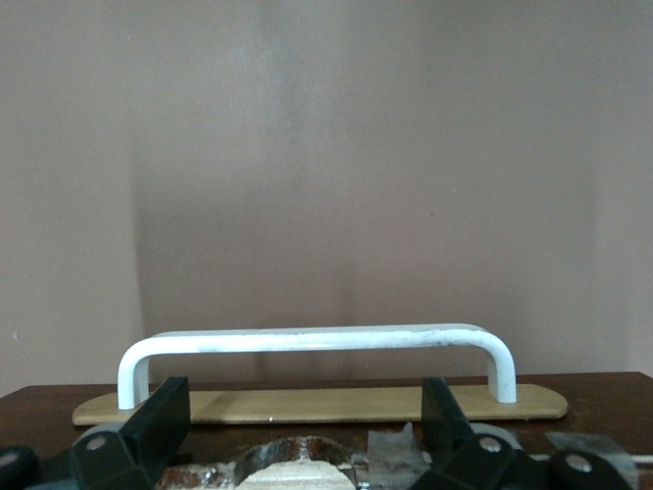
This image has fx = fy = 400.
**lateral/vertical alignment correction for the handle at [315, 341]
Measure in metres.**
right: 0.004, up: 0.021

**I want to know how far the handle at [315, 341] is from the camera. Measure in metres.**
0.174

